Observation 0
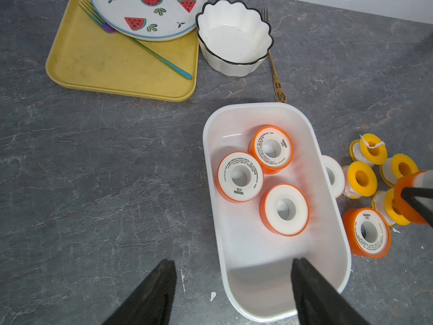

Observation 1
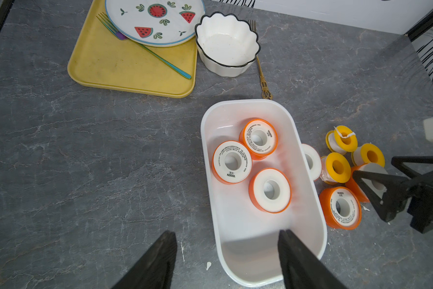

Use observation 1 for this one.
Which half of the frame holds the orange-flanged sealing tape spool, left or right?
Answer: right
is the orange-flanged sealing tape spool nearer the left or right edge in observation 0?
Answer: right
